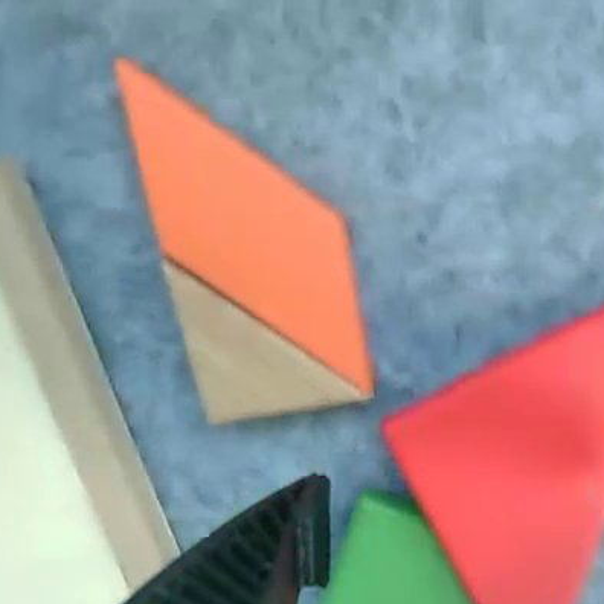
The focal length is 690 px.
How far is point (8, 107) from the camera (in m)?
0.136
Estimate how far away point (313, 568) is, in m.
0.112
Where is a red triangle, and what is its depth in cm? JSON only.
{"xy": [554, 443], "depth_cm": 12.9}
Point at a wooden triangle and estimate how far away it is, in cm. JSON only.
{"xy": [243, 365], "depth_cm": 13.7}
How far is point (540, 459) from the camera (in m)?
0.130
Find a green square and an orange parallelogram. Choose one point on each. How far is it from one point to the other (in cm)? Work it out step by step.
Green square: at (403, 587), depth ≈ 14.5 cm
Orange parallelogram: at (249, 229), depth ≈ 13.0 cm
Gap in the image plane ≈ 7.8 cm
Depth gap = 14.5 − 13.0 = 1.5 cm
Straight-line distance = √(gap in the image plane² + depth gap²) = √(7.8² + 1.5²) = 7.9 cm
